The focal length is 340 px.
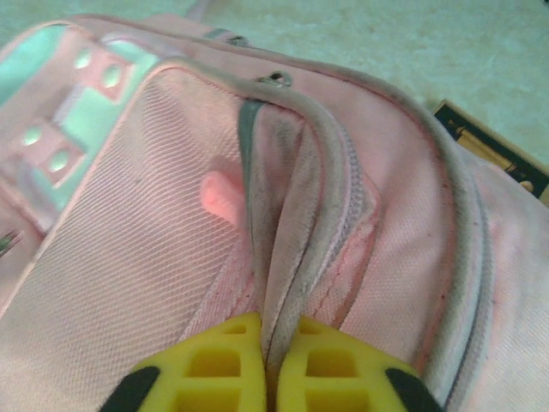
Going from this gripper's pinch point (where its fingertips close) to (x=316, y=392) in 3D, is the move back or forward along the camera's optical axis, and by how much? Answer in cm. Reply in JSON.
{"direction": "back", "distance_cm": 3.5}

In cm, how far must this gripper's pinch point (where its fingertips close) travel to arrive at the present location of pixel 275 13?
46.1

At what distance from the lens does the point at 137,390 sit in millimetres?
57

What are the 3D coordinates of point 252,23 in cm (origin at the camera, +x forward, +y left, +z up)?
(43.1, 2.1, 23.8)

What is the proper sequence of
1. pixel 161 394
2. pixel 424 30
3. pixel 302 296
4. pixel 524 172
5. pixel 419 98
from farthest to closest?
pixel 424 30 → pixel 419 98 → pixel 524 172 → pixel 302 296 → pixel 161 394

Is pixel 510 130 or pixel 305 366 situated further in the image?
pixel 510 130

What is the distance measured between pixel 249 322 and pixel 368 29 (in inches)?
19.37

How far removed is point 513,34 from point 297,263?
0.642 metres

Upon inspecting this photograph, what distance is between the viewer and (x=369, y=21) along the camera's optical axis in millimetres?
474

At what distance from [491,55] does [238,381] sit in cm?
59.6

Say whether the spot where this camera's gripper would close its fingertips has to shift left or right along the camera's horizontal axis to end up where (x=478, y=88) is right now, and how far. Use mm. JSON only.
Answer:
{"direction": "right", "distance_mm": 279}

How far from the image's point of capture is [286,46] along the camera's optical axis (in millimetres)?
421

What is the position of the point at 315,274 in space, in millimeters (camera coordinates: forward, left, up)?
(78, -11, -15)

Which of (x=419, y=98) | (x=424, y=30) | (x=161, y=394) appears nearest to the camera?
(x=161, y=394)

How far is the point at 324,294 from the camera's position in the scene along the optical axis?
4.02 inches

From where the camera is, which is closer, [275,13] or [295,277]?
[295,277]

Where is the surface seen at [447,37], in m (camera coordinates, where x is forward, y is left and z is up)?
(0.488, -0.261, 0.251)

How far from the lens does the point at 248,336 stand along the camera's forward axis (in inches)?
3.03

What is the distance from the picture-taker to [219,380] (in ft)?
0.198

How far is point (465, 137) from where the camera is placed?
0.377 metres

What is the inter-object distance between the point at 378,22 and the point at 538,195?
30.7 cm

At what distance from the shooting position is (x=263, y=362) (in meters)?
0.067

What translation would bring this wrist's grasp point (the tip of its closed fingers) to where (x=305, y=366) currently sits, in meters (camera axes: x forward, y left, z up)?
(-0.028, -0.006, 0.003)

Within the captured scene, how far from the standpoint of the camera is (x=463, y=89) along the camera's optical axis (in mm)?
441

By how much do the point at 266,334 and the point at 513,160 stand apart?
40.8 cm

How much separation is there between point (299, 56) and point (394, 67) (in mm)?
126

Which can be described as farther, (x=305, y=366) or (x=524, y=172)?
(x=524, y=172)
